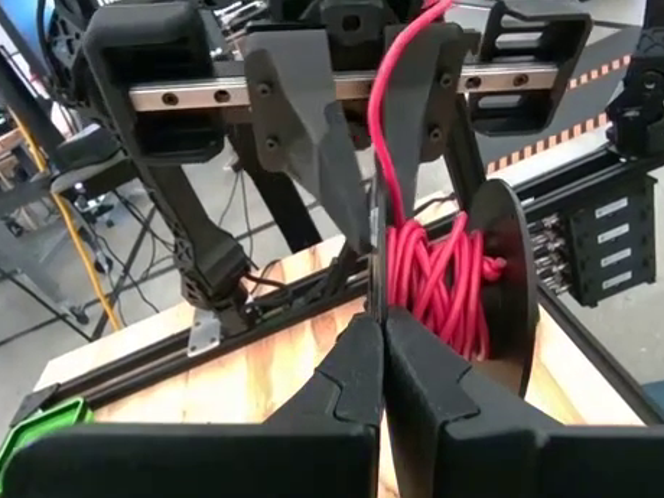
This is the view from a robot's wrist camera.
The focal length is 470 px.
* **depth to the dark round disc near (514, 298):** 0.12 meters
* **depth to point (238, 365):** 0.65 meters
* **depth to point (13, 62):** 0.89 meters
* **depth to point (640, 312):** 1.30 meters
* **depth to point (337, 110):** 0.16 meters
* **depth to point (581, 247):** 0.65 meters
